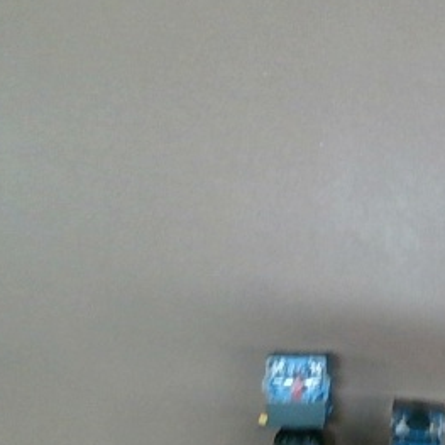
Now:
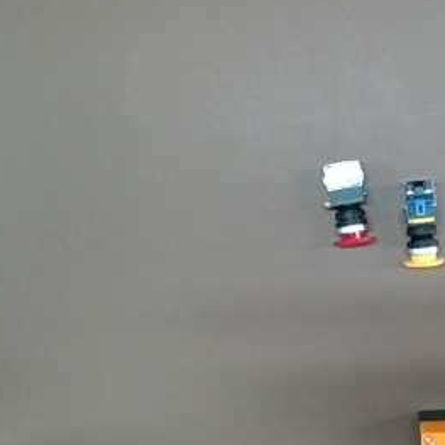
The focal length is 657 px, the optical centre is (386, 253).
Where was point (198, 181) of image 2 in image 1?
[77, 335]
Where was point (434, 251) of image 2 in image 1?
out of view
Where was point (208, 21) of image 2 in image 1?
[140, 93]
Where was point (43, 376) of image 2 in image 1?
out of view
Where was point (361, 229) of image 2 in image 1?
out of view
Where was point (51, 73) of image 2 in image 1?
out of view
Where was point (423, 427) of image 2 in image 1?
out of view
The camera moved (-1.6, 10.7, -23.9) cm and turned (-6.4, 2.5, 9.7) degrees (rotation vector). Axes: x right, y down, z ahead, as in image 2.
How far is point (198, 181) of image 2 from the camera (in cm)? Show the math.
In image 1: (77, 335)
Lens distortion: small
Without the rotation = (77, 335) rotated by (6.4, -2.5, -9.7) degrees = (58, 316)
Parallax in x = 58 - 198 = -140 px
Pixels from centre = 58 - 386 = -328 px
Depth = (focal length × move right - pixels from centre × move ahead) / parallax = (657 × (-1.6) - (-328) × (-23.9)) / (-140) = (-1051.2 - 7839.2) / (-140) = -8890.4 / (-140) = 63.5 cm
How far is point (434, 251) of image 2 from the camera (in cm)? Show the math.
In image 1: out of view, so can't triangulate
Estimated depth ≈ 60.5 cm
